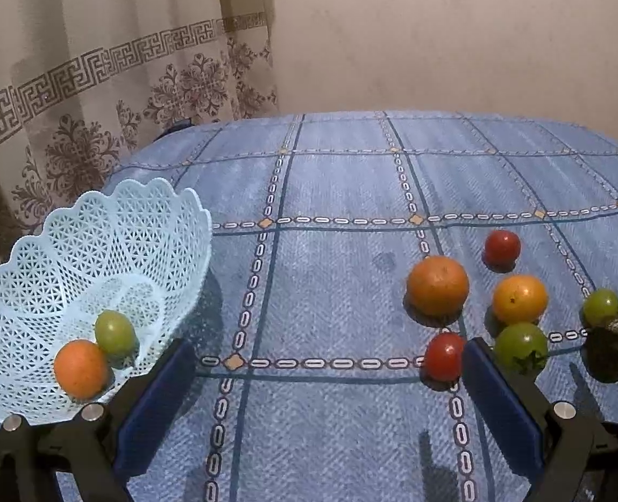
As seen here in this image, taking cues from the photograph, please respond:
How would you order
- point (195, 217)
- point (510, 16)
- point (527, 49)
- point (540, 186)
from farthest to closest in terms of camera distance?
1. point (527, 49)
2. point (510, 16)
3. point (540, 186)
4. point (195, 217)

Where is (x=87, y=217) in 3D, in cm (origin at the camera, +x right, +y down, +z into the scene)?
(-20.2, -3.0, 25.3)

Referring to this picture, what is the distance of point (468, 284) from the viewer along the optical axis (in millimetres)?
188

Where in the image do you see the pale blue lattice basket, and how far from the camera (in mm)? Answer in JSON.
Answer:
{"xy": [61, 242], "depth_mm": 241}

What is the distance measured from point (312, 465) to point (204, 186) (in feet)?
0.938

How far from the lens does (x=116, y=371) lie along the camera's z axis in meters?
0.178

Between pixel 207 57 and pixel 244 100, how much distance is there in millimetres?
430

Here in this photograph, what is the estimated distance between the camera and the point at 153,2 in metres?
0.428

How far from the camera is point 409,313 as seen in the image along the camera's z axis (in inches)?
8.03

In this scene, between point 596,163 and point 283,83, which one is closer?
point 596,163

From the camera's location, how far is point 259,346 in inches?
7.67

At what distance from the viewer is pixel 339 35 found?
0.910 metres

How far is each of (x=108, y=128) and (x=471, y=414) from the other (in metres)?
0.504

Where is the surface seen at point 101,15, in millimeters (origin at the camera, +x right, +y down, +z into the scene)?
(-300, -331, 310)

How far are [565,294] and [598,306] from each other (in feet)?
0.115

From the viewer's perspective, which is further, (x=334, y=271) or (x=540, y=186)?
(x=540, y=186)

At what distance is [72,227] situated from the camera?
0.810 feet

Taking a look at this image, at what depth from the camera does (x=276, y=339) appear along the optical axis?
19.8 cm
